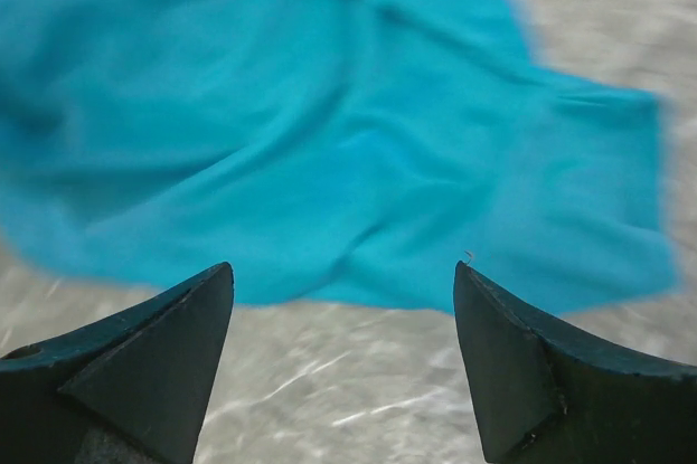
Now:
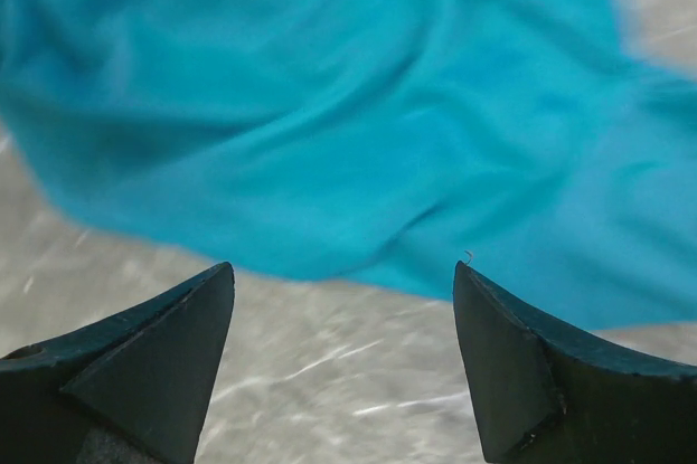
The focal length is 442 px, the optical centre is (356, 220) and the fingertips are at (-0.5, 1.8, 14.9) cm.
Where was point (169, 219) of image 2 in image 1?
[135, 260]
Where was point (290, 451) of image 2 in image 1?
out of view
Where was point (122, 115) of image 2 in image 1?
[81, 168]
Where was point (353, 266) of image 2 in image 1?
[312, 286]
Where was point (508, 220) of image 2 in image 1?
[447, 229]
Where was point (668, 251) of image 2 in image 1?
[597, 239]
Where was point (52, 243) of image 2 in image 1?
[25, 295]
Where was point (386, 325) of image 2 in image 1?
[351, 337]
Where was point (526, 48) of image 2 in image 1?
[447, 69]
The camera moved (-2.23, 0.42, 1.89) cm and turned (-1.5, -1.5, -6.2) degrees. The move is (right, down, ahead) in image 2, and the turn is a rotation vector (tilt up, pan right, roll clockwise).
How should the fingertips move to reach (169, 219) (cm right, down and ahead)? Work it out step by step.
In image 1: (135, 260)
Lens distortion: small
Without the rotation = (135, 260) rotated by (1.5, 1.5, 6.2) degrees = (147, 225)
Parallax in x = 147 − 169 = -22 px
Pixels from centre = 147 − 356 = -209 px
Depth = (focal length × move right − pixels from centre × move ahead) / parallax = (442 × (-2.23) − (-209) × 1.89) / (-22) = (-985.66 − (-395.01)) / (-22) = -590.65 / (-22) = 26.8 cm
Right of the camera = (x − centre x) × depth / focal length = (169 − 356) × 26.8 / 442 = -11.3 cm
Down from the camera = (y − centre y) × depth / focal length = (219 − 220) × 26.8 / 442 = -0.1 cm
From the fingertips = (right, down, depth) − fingertips = (-11.3, -0.1, 26.8) − (-0.5, 1.8, 14.9) = (-10.8, -1.9, 11.9) cm
Would closing now pinch that exact spot? no
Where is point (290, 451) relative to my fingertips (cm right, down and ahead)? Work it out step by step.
In image 1: out of view, so can't triangulate
Depth by eye ≈ 30.6 cm
Right of the camera ≈ -4.6 cm
Down from the camera ≈ 16.2 cm
From the fingertips = (right, down, depth) − fingertips = (-4.6, 16.2, 30.6) − (-0.5, 1.8, 14.9) = (-4.1, 14.4, 15.7) cm
Would closing now pinch that exact spot? no
